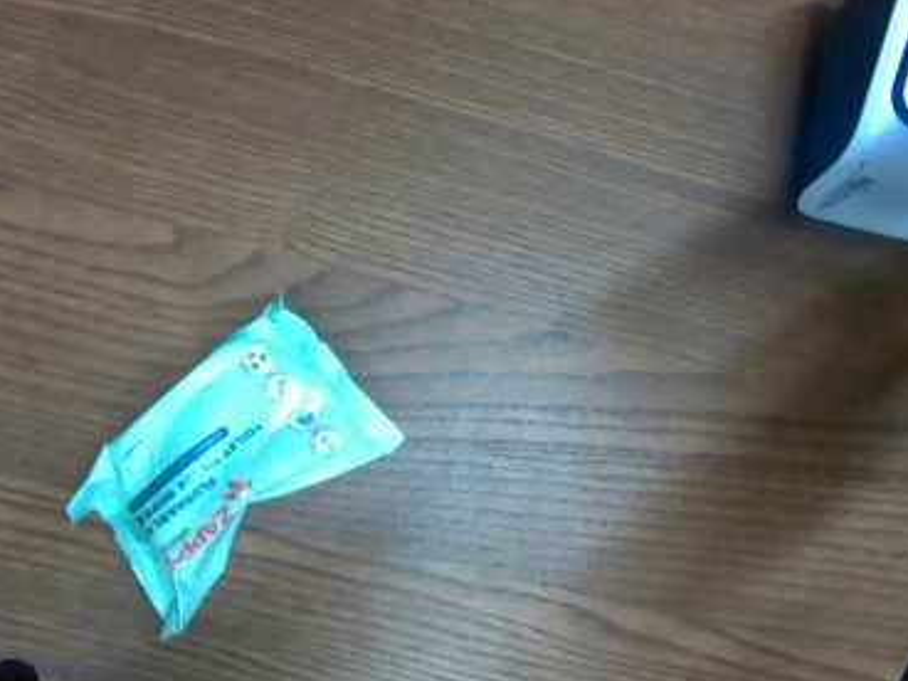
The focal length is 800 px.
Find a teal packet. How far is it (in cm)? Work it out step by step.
Pixel: (265, 423)
Edges: (123, 554), (341, 368)
Span in the image = √((341 − 123)² + (554 − 368)²) = 287 px
Real span ≈ 11.8 cm
Depth = focal length × real span ÷ span in the image = 800 × 11.8 ÷ 287 = 32.9 cm
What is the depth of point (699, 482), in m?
0.386
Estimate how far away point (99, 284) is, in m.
0.347
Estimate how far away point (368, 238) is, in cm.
36.9
